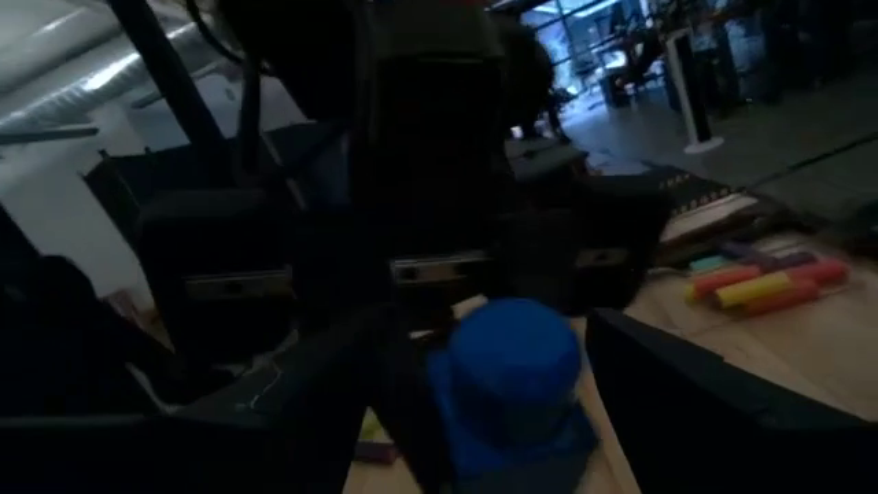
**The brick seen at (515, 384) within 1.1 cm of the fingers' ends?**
no

